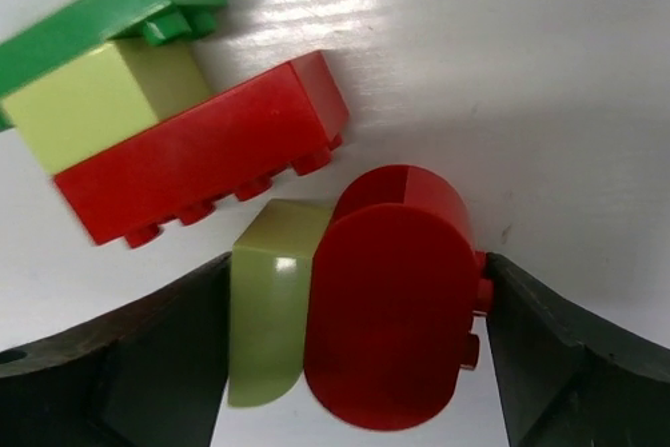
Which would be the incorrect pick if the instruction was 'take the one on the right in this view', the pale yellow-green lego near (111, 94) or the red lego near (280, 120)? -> the pale yellow-green lego
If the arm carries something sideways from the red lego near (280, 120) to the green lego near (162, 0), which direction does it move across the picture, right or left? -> left
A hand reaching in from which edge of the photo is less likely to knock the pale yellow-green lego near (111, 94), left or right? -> right
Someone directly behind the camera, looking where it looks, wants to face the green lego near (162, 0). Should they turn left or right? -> left
